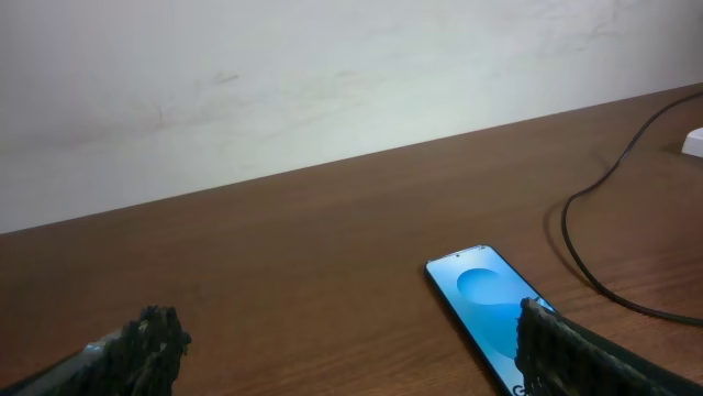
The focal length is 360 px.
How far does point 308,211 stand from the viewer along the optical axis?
0.497 m

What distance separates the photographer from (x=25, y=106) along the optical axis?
498 mm

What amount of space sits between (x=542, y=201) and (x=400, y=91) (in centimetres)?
29.0

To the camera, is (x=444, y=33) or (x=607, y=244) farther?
(x=444, y=33)

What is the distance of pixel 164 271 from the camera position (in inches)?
16.68

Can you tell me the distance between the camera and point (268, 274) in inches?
15.46

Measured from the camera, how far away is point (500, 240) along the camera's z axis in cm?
38.8

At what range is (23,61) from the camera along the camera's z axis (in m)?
0.476

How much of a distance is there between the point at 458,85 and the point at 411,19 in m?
0.140

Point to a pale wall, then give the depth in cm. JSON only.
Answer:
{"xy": [331, 77], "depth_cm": 56.9}

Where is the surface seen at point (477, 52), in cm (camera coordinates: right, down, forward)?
(21.0, -24.6, 59.9)

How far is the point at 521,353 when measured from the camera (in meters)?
0.094

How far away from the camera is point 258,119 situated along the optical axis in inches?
22.58

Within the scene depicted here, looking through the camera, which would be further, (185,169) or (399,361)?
(185,169)

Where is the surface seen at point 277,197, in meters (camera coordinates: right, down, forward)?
(-0.115, -0.001, 0.546)

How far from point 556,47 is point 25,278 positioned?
87.7 centimetres

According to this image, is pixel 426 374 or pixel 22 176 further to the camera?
pixel 22 176

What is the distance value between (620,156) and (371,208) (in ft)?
1.215
